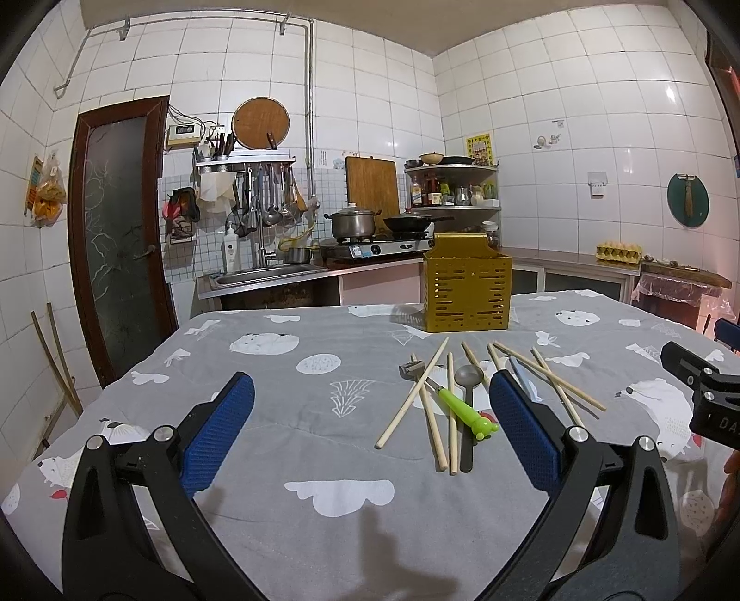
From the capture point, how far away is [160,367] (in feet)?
1.10

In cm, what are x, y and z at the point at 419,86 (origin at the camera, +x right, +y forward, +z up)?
(45.1, 206.4, 189.2)

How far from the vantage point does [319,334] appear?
0.49 metres

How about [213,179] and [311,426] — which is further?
[213,179]

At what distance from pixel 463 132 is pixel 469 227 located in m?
0.87

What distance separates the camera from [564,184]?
153.9 cm

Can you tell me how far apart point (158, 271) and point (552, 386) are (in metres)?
1.71

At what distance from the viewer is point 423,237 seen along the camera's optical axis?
171.3 centimetres

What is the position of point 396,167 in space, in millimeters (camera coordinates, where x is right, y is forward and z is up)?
(201, 2046, 983)

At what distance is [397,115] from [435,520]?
2.44 metres

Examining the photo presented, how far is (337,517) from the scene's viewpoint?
148 millimetres

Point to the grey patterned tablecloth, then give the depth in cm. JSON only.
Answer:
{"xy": [287, 370], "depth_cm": 36.2}

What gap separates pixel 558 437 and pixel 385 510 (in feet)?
0.48

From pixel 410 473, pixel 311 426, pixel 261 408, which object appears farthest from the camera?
pixel 261 408

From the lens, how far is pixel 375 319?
54.6cm

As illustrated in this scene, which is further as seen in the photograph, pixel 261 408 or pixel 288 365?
pixel 288 365

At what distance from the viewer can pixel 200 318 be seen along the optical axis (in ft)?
1.85

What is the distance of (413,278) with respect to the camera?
1.59 metres

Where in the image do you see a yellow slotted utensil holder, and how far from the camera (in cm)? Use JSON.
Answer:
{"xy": [467, 289], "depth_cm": 46.0}

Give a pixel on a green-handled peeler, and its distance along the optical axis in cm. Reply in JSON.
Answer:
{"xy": [463, 407], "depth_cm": 24.6}

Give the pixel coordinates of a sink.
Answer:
(264,275)
